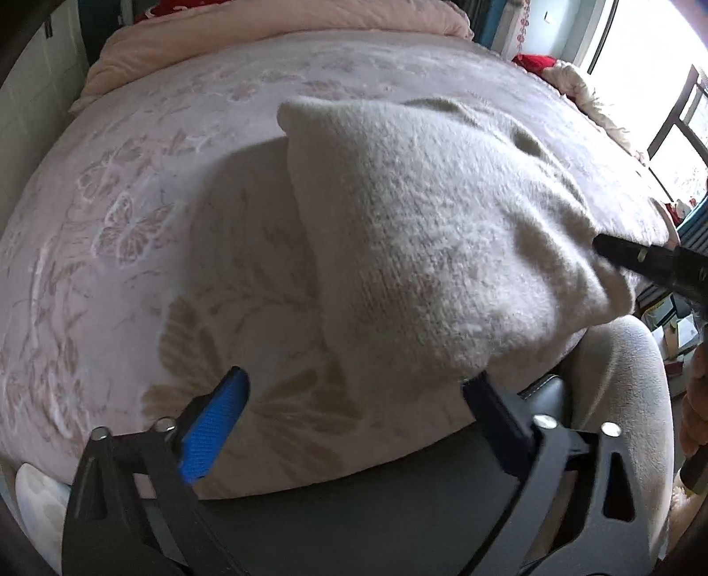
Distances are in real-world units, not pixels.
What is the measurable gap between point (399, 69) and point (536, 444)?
0.61 m

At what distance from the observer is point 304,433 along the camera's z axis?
137 mm

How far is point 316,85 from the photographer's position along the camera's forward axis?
32.7 cm

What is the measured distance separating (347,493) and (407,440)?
0.05 m

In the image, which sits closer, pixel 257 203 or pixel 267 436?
pixel 267 436

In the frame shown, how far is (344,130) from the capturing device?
15.2cm

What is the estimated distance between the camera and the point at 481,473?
0.446ft

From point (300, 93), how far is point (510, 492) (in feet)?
1.64

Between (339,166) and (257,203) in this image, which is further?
(257,203)

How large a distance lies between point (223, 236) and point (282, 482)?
17.5 centimetres

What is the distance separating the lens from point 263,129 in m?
0.26

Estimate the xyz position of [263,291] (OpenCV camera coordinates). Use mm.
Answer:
(-59, 2, 171)

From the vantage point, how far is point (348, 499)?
0.410ft

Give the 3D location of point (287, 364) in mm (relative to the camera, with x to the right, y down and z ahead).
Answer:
(-39, 45, 152)

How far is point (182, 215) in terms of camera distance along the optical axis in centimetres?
19.4

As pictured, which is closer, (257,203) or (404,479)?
(404,479)

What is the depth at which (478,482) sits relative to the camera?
0.434 ft

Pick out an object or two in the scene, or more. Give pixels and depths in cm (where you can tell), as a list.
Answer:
- bright window (664, 44)
- pink flowered bed cover (132, 199): 19.9 cm
- rolled pink quilt (265, 31)
- cream fuzzy knit garment (421, 231)
